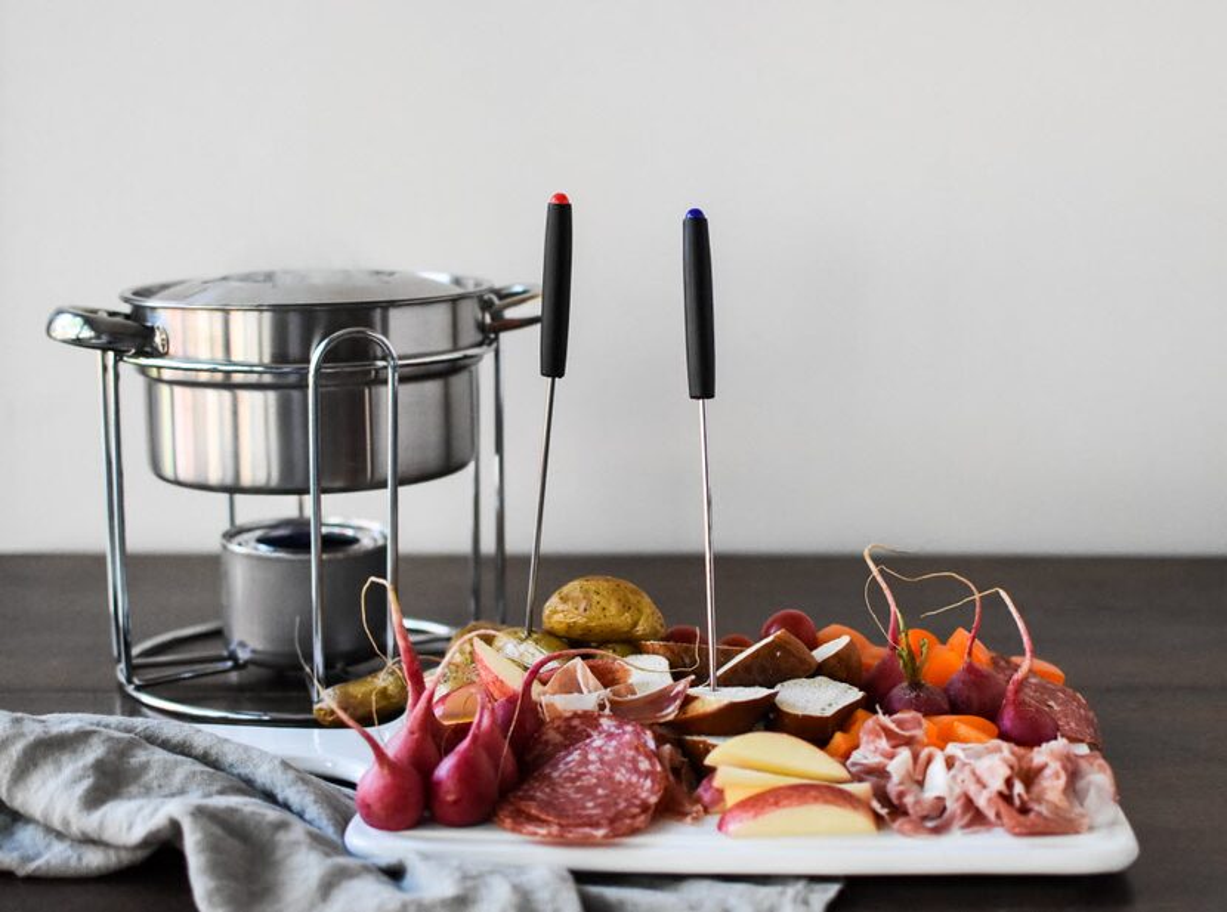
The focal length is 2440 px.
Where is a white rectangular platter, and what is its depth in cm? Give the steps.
Pixel: (701, 841)
Edges: (213, 730), (1130, 863)
Apparent size = √((1130 - 213)² + (863 - 730)²) = 927 px
Physical size ≈ 40.4 cm
Depth = focal length × physical size / apparent size = 2440 × 40.4 / 927 = 106.3 cm
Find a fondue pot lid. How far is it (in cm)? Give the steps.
Pixel: (306, 290)
Edges: (120, 296), (484, 284)
Apparent size = √((484 - 120)² + (296 - 284)²) = 364 px
Physical size ≈ 19.4 cm
Depth = focal length × physical size / apparent size = 2440 × 19.4 / 364 = 130.0 cm
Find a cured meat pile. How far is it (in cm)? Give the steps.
Pixel: (980, 784)
Edges: (847, 766), (1113, 798)
Apparent size = √((1113 - 847)² + (798 - 766)²) = 268 px
Physical size ≈ 11.9 cm
Depth = focal length × physical size / apparent size = 2440 × 11.9 / 268 = 108.3 cm
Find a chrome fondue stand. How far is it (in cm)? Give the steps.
Pixel: (231, 657)
Edges: (116, 654), (538, 320)
Apparent size = √((538 - 116)² + (654 - 320)²) = 538 px
Physical size ≈ 29.2 cm
Depth = focal length × physical size / apparent size = 2440 × 29.2 / 538 = 132.4 cm
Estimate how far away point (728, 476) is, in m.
1.640
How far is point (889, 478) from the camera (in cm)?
164.0
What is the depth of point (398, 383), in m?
1.276
